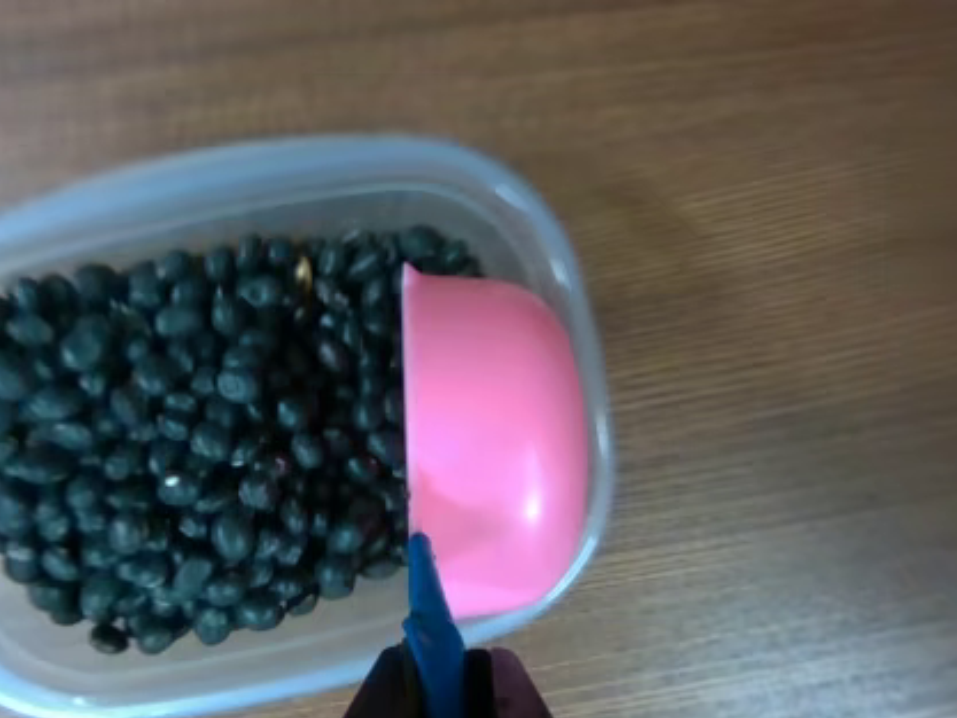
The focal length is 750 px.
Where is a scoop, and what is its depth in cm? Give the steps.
Location: (492, 381)
Edge pixels: (491, 280), (502, 610)
Span in pixels = sqrt((502 - 491)^2 + (610 - 280)^2) = 330 px
Physical span ≈ 6.7 cm
Distance from the camera = focal length * physical span / span in pixels = 750 * 6.7 / 330 = 15.2 cm
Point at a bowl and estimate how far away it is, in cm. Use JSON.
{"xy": [308, 184], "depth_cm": 16.1}
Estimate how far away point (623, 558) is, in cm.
25.0
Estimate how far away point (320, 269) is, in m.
0.183
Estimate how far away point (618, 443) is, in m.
0.246
